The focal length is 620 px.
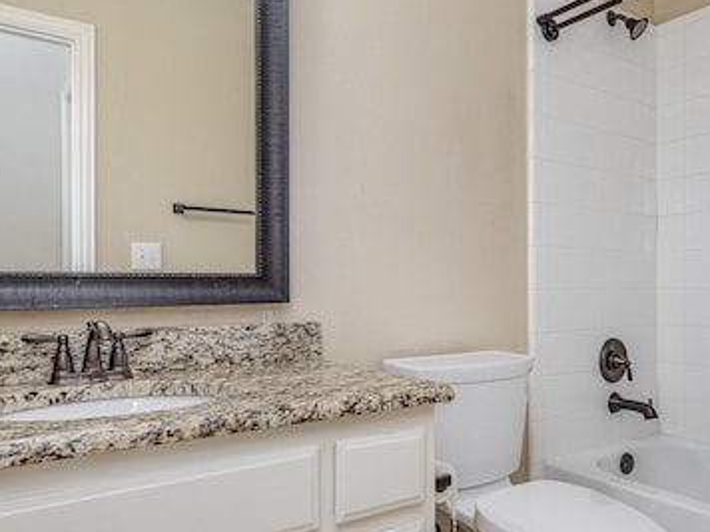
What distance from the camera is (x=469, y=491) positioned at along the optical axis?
162 centimetres

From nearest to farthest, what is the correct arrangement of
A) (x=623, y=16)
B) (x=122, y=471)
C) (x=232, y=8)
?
(x=122, y=471) → (x=232, y=8) → (x=623, y=16)

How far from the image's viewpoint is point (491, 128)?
6.44 ft

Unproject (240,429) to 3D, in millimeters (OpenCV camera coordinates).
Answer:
(-165, 240, 909)

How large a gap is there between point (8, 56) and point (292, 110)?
607 mm

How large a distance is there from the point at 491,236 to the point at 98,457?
1404 mm

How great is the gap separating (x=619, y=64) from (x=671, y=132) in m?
0.36

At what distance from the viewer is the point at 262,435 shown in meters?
0.95

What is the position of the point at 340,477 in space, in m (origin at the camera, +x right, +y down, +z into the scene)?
(-0.02, 0.35, 1.01)

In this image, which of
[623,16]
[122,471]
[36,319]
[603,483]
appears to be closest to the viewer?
[122,471]

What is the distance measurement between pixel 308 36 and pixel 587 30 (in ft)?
3.81

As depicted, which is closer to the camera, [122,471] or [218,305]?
[122,471]

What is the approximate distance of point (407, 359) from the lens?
5.51 feet

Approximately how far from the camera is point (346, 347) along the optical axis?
1.64 meters

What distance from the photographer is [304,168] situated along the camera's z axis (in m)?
1.59

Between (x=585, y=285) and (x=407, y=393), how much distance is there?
4.34 ft

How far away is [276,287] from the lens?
151cm

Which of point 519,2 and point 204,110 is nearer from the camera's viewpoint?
point 204,110

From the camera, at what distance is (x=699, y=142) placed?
231 centimetres

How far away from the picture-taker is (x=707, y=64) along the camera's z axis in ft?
7.56

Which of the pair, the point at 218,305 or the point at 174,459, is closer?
the point at 174,459

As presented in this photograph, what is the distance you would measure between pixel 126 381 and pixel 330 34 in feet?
3.33

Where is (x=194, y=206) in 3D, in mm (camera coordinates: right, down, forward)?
(-359, -133, 1434)
